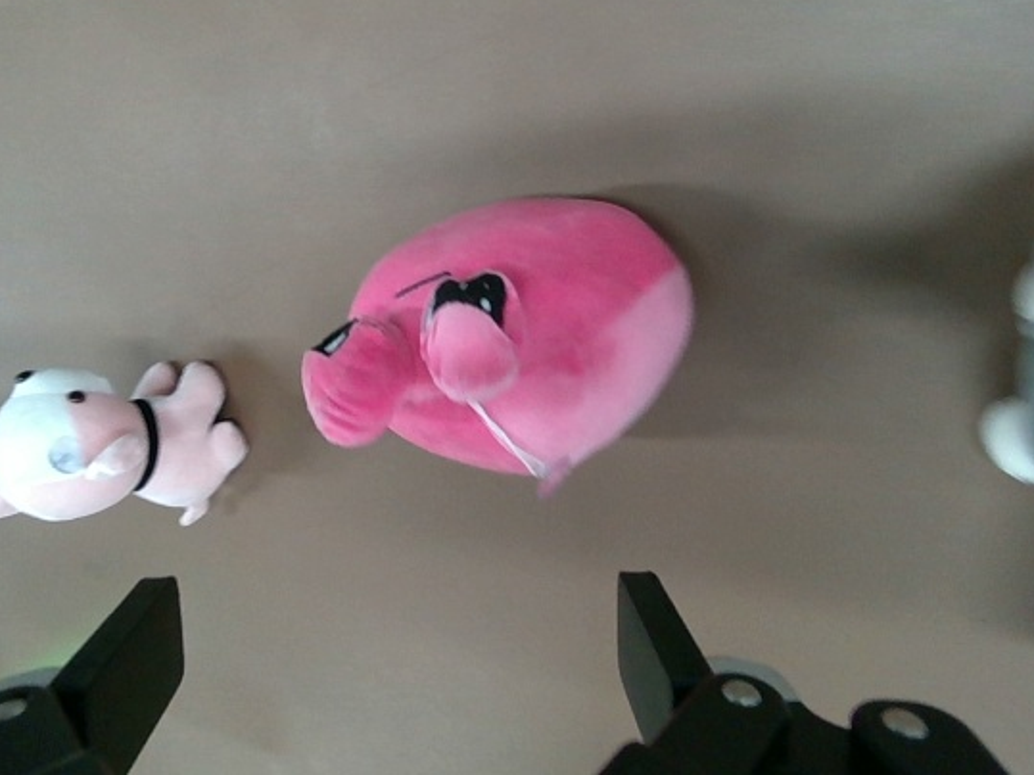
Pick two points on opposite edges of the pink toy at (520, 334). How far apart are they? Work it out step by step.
True size ≈ 16.3 cm
Edge pixels: (357, 297), (673, 370)
Size in pixels = √((673 − 357)² + (370 − 297)²) = 324 px
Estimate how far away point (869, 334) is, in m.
0.386
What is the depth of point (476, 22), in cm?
43.7
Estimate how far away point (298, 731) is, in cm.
72.8
